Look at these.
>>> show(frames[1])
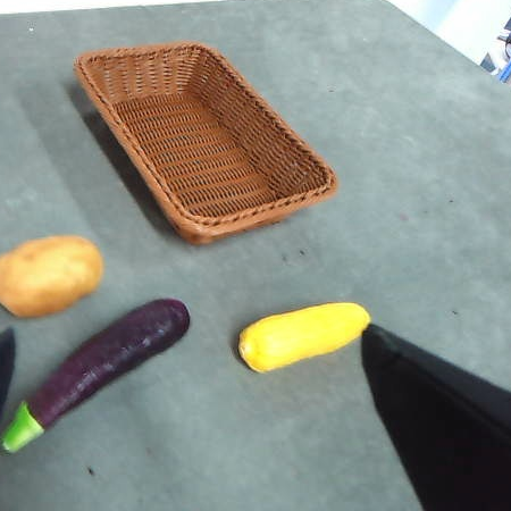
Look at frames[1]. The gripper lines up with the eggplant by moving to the left.
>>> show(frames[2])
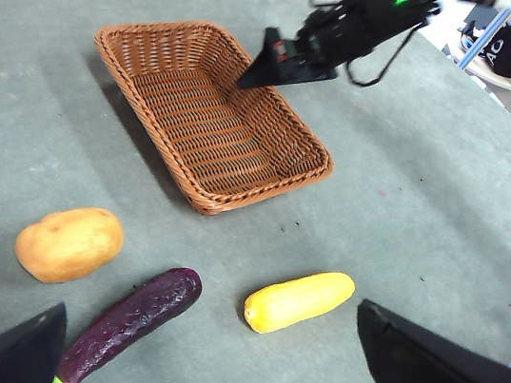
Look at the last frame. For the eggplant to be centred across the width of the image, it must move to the right.
